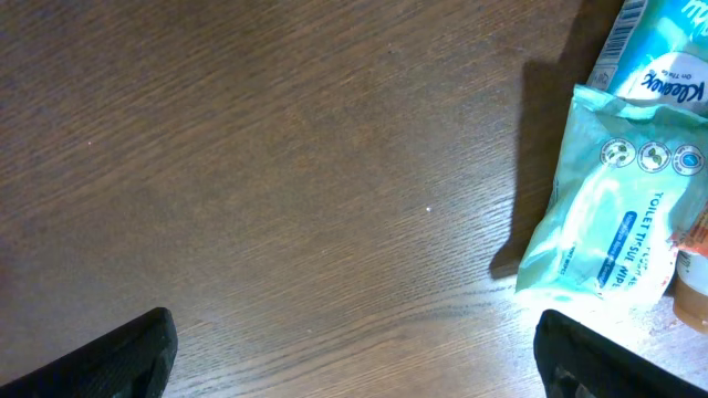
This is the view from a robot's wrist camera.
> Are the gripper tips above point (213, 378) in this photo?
yes
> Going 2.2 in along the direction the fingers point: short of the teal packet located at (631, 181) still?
yes
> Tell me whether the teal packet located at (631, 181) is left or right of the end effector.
right
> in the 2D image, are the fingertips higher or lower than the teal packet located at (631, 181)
lower
